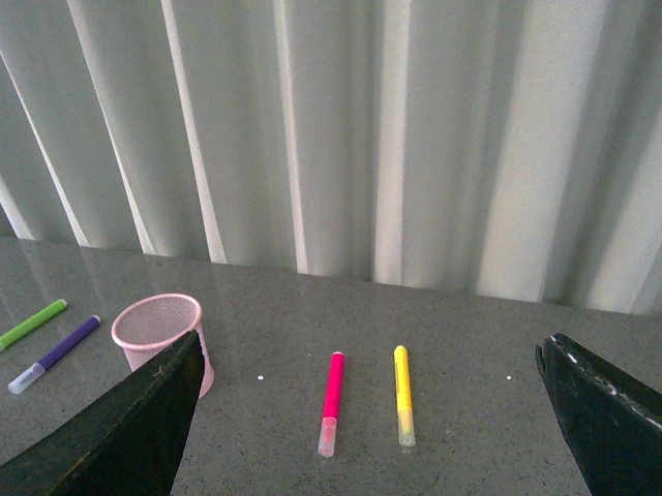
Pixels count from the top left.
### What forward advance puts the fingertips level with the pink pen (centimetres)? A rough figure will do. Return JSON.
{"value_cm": 25}

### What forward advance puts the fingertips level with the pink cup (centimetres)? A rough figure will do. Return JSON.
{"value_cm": 30}

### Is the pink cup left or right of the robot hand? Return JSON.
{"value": "left"}

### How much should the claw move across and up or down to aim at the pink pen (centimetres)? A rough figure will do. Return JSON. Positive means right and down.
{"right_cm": 0, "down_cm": 29}

